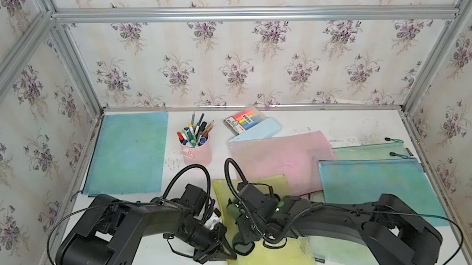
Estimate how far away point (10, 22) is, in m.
0.817
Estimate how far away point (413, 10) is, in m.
0.984
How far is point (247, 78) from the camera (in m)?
1.191
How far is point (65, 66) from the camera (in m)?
1.066
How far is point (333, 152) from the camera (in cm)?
110.2
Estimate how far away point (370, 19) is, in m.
1.028
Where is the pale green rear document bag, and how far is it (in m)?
(387, 151), 1.106 m
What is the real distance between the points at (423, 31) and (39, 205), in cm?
128.3
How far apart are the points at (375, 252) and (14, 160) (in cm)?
86.0
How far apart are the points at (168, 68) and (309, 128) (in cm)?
54.8
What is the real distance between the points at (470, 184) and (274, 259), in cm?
62.9
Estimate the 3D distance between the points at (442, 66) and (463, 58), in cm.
9.3
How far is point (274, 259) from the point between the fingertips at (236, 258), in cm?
10.2
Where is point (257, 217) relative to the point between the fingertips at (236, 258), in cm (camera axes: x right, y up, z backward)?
5.0, 14.4, 15.3
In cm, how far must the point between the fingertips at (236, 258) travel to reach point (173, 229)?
26.3
